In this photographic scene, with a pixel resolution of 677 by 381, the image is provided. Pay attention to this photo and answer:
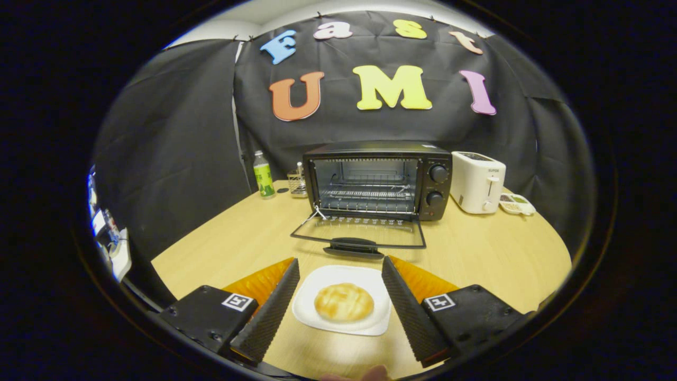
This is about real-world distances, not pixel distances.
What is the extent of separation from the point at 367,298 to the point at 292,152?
79.6 cm

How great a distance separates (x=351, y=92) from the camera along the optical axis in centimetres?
66.8

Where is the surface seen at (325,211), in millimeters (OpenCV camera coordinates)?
(-46, 54, 441)

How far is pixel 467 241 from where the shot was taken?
0.291 metres

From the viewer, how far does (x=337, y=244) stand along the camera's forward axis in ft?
0.958

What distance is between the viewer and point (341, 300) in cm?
17.7

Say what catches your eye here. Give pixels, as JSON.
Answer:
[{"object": "white plate", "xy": [370, 325]}]

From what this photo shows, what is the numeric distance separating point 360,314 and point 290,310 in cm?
10.8

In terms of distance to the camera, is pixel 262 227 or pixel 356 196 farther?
pixel 356 196

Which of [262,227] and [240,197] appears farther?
[240,197]

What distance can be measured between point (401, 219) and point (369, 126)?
0.524 metres

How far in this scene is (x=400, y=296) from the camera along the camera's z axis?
8.9 cm

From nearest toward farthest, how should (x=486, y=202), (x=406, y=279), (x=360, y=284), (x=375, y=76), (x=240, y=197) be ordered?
(x=406, y=279), (x=360, y=284), (x=486, y=202), (x=375, y=76), (x=240, y=197)

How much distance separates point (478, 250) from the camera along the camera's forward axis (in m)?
0.254

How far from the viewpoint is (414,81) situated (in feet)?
1.923

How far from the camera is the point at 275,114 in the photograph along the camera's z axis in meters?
0.753

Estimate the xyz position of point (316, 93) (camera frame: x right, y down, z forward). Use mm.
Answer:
(-132, -564, 691)

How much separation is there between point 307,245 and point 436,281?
0.299 m
